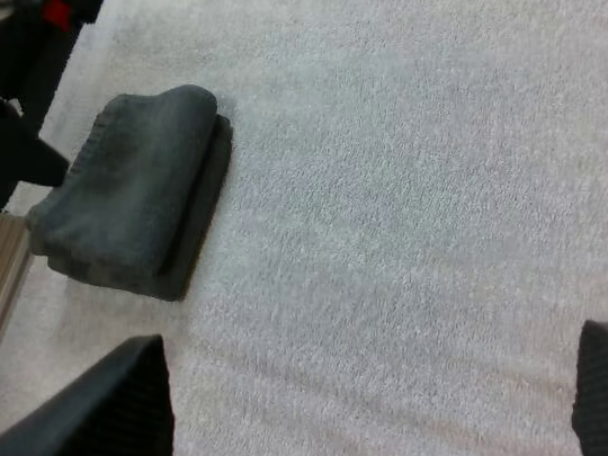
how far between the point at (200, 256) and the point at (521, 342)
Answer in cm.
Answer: 26.6 centimetres.
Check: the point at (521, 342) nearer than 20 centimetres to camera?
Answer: No.
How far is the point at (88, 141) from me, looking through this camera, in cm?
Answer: 60.6 centimetres.
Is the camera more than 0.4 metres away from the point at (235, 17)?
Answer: Yes.
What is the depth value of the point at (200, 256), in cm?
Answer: 55.3 centimetres.
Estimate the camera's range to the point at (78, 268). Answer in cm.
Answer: 57.3 centimetres.
